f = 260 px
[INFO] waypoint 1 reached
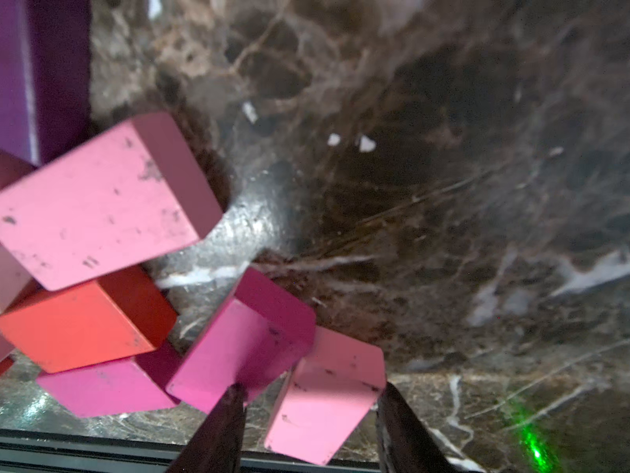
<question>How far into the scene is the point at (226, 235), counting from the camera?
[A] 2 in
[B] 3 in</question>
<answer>[B] 3 in</answer>
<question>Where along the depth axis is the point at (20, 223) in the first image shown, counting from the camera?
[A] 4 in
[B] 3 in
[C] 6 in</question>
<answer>[B] 3 in</answer>
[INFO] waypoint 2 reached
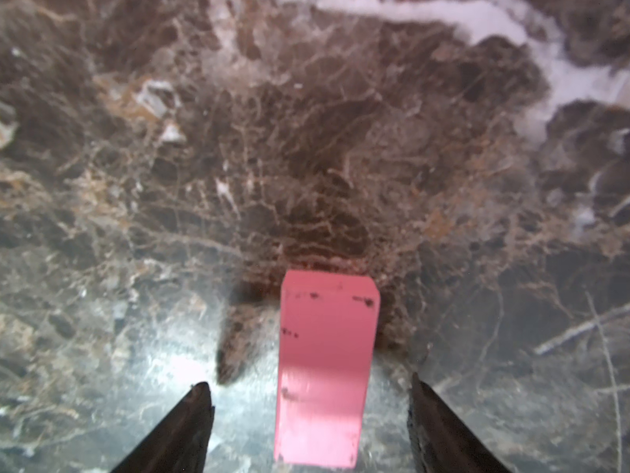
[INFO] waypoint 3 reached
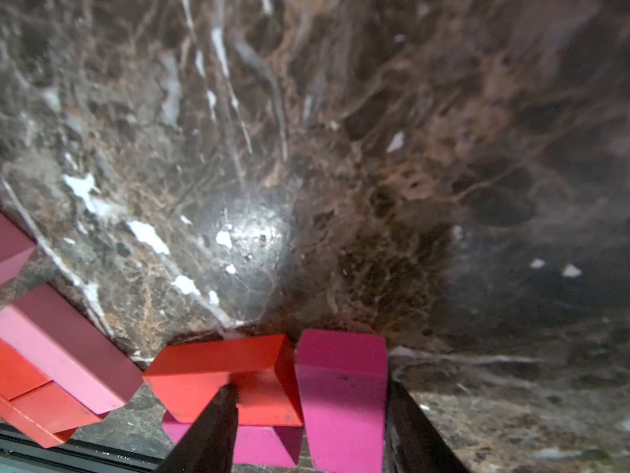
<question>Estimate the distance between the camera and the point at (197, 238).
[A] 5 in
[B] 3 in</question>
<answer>[B] 3 in</answer>
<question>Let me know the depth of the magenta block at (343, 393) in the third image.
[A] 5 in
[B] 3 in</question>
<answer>[B] 3 in</answer>
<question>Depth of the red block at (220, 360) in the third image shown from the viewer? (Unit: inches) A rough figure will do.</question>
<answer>4 in</answer>
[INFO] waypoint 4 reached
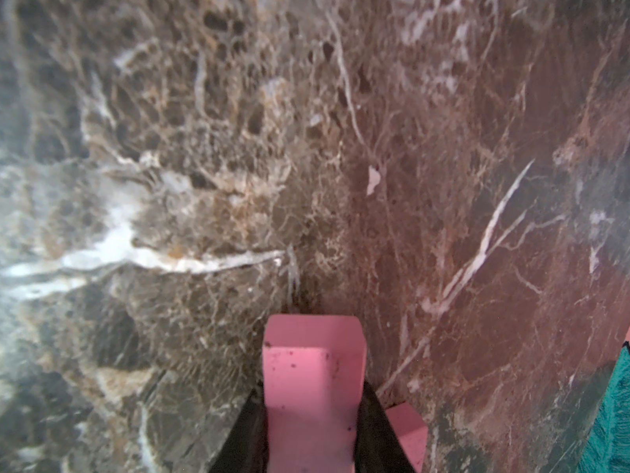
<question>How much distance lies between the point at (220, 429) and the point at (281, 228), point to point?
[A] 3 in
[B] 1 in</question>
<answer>[A] 3 in</answer>
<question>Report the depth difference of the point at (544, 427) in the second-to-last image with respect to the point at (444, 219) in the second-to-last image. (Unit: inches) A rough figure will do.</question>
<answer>1 in</answer>
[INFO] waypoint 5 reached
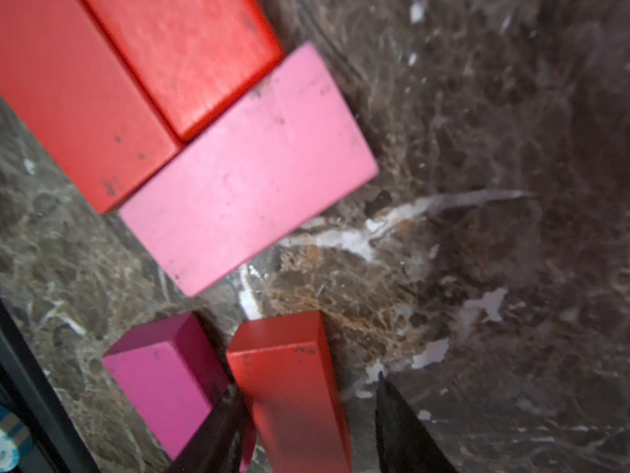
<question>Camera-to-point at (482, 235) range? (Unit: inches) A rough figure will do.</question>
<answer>3 in</answer>
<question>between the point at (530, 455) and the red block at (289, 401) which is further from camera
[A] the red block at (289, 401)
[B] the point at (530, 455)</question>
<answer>[B] the point at (530, 455)</answer>
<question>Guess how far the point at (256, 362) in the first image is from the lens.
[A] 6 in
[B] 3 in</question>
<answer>[B] 3 in</answer>
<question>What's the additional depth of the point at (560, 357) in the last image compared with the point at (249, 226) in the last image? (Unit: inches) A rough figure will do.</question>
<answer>1 in</answer>
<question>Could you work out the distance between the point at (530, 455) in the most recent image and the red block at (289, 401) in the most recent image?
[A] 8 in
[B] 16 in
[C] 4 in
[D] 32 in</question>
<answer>[C] 4 in</answer>
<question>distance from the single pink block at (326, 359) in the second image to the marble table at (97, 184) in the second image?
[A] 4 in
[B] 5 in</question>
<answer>[A] 4 in</answer>
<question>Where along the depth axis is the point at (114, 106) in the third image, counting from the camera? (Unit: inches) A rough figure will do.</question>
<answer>3 in</answer>
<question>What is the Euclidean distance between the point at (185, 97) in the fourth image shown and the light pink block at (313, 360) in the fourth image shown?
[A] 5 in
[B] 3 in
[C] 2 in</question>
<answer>[B] 3 in</answer>
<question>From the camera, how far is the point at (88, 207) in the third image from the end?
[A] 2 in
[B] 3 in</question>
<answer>[B] 3 in</answer>
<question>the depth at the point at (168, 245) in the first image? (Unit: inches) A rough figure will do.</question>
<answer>3 in</answer>
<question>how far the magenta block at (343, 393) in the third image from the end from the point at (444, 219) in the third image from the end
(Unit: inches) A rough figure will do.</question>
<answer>2 in</answer>
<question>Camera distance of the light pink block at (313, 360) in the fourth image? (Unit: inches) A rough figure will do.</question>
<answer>3 in</answer>
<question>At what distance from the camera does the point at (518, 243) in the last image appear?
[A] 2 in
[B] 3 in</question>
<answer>[B] 3 in</answer>
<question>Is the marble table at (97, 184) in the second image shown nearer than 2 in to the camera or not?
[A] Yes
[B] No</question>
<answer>[B] No</answer>
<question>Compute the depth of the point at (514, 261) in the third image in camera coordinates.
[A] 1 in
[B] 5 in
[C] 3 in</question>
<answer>[C] 3 in</answer>
